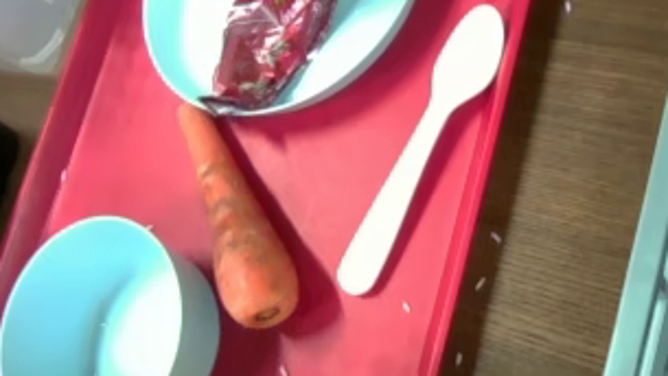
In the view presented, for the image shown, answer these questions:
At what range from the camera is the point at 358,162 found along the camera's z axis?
38.2 cm

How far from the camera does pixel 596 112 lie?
0.325 metres

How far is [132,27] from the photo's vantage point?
499 millimetres

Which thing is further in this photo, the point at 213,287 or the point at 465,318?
the point at 213,287

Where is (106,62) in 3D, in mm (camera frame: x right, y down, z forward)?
(-143, -80, 502)

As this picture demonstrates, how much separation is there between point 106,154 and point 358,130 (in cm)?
17.5

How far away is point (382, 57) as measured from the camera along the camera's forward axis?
39.4 centimetres

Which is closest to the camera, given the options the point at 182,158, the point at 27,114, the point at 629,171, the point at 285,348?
the point at 629,171

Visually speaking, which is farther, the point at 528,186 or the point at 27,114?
the point at 27,114

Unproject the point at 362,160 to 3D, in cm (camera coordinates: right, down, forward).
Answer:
(1.7, -1.4, 38.1)

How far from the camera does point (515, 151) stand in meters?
0.340

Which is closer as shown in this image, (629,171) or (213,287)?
(629,171)

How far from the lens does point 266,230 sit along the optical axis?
38.0 centimetres

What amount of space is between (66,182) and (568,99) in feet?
1.046

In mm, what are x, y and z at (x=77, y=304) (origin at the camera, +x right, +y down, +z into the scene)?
(-136, 65, 414)

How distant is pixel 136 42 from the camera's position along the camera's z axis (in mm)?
493

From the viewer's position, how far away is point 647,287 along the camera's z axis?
201mm

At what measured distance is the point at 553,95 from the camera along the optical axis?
0.338 m

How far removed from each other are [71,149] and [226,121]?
0.119 metres

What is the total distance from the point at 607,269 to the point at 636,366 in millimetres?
110

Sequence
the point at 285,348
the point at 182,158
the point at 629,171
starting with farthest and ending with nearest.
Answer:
the point at 182,158, the point at 285,348, the point at 629,171

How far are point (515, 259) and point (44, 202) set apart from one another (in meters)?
0.309

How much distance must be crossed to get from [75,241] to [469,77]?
8.62 inches
